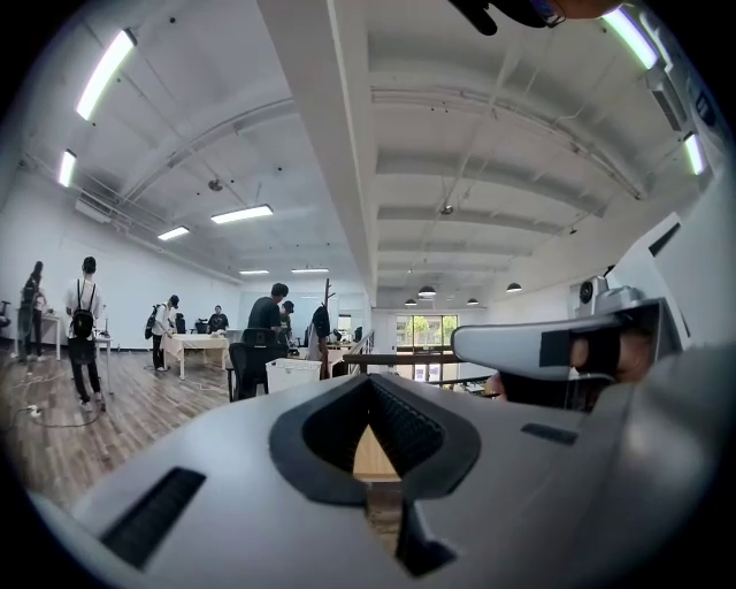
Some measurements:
Prompt: Which is farther from the spot the photo was taken from, the spot at pixel column 500, row 330 or the spot at pixel column 490, row 189?
Response: the spot at pixel column 490, row 189

Prompt: Would the spot at pixel column 493, row 203 be farther from the viewpoint than the spot at pixel column 301, row 171?
Response: yes

Prompt: Is the gap between the camera and the spot at pixel column 473, row 318 smaller than 300 centimetres?
Response: no

Prompt: the spot at pixel column 324, row 364 vs the spot at pixel column 349, row 369, which is further away
Response: the spot at pixel column 324, row 364

Prompt: Distance, the spot at pixel column 349, row 369 to the spot at pixel column 473, row 318? (Unit: centimeters) No need to be exact. Write numbers in words.
Response: five hundred eighty-one centimetres

Prompt: Length of the straight line joining the spot at pixel column 324, row 364 and the spot at pixel column 500, row 330? (Unit: centimeters) No need to be exact. Write numbers in words.
Response: one hundred sixty-three centimetres

Prompt: How far is the spot at pixel column 490, row 189 from the spot at pixel column 301, row 171? (Unit: centimeters) No need to be exact. Write numbers in words.
Response: three hundred twenty-five centimetres

